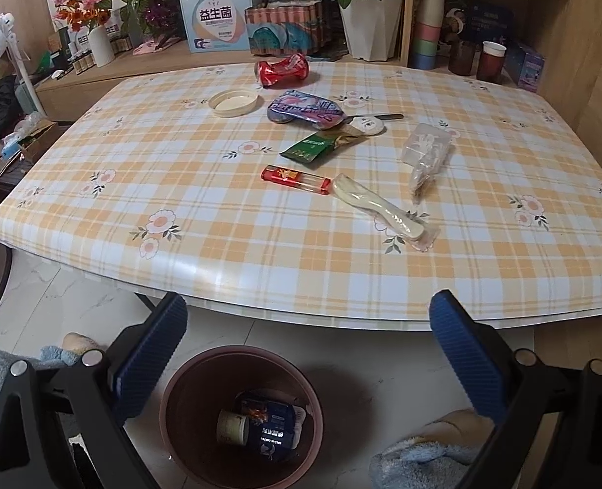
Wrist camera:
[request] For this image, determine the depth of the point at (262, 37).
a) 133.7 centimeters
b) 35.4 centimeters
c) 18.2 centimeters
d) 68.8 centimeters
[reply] d)
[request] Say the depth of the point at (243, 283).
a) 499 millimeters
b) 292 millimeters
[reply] b)
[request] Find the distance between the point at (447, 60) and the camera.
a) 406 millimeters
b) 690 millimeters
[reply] b)
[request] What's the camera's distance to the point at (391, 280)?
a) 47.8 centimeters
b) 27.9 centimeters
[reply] b)
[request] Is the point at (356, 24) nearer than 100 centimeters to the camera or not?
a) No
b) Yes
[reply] b)
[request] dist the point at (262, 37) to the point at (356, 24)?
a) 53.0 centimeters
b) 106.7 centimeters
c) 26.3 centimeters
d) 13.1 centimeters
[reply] c)
